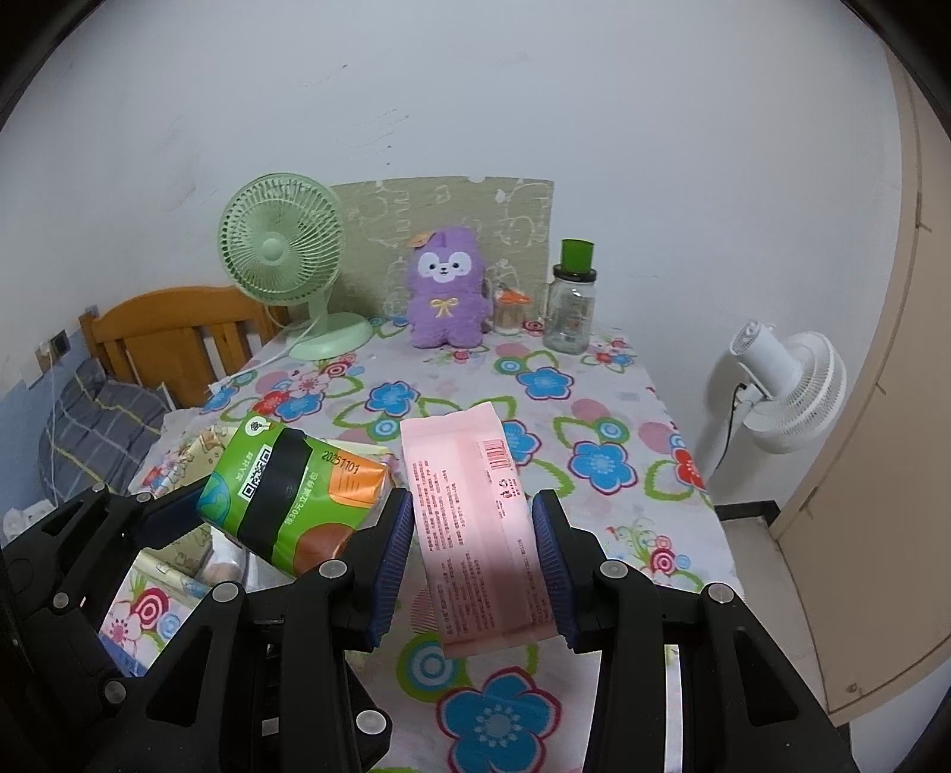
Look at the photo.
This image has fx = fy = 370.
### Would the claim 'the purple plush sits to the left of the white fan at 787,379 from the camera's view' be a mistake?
no

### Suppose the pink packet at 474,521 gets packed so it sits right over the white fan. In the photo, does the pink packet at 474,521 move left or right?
right

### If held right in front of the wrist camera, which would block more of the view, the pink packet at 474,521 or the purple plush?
the purple plush

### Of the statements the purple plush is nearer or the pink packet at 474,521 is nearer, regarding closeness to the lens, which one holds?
the pink packet is nearer

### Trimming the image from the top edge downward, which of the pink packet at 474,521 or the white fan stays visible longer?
the pink packet

